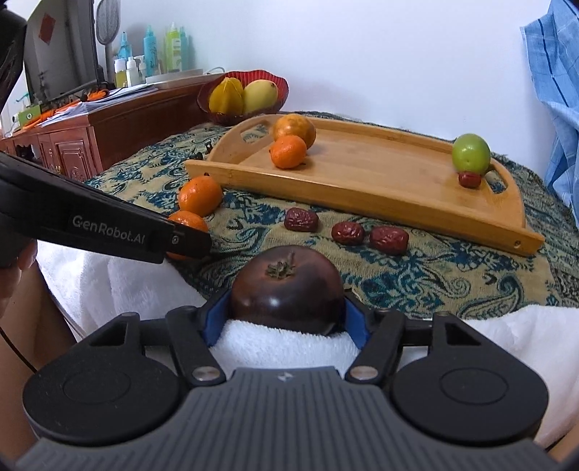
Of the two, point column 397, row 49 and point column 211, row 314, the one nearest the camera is point column 211, row 314.
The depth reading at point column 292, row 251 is 5.3 inches.
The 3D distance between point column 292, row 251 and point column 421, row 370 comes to 3.5 inches.
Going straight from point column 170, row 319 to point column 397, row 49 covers 29.8 inches.
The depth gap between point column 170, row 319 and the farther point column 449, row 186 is 7.4 inches.
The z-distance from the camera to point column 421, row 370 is 2.1 inches.
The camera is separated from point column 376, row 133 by 16.1 inches.
